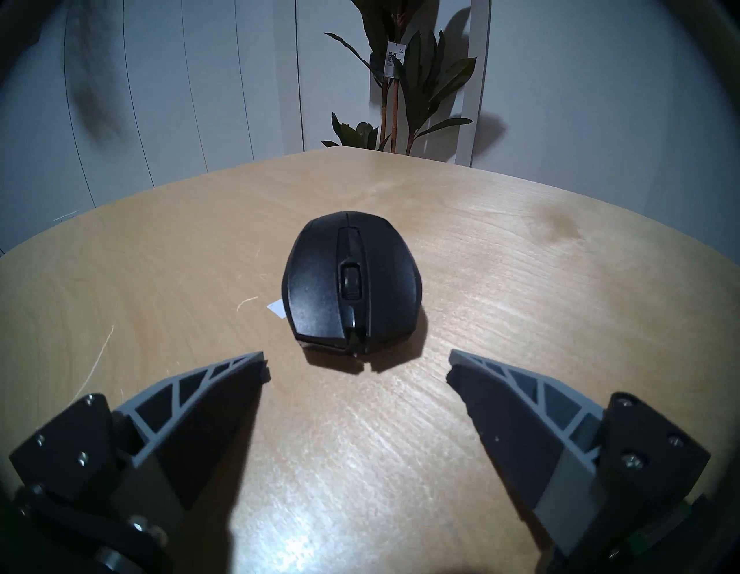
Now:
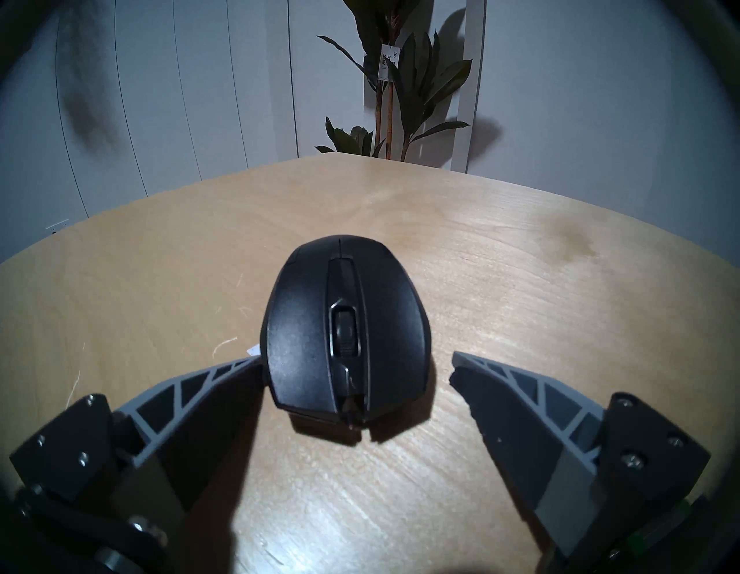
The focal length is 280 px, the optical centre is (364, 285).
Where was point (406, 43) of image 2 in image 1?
[412, 40]
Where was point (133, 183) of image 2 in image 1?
[141, 177]
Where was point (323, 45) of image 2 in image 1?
[330, 42]
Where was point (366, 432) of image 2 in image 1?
[367, 365]
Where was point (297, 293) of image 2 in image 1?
[312, 253]
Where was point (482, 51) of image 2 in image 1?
[486, 49]
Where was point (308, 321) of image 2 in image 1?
[321, 274]
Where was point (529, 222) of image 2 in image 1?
[521, 209]
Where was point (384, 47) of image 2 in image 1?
[390, 44]
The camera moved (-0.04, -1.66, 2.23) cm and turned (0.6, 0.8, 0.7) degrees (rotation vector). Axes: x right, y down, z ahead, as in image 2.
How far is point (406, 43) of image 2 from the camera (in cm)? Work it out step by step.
Same point in image 1: (412, 40)
Lens distortion: too large to triangulate
Estimated depth ≈ 90.1 cm
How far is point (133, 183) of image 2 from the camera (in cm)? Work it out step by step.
Same point in image 1: (141, 177)
Lens distortion: too large to triangulate
Estimated depth ≈ 160.9 cm
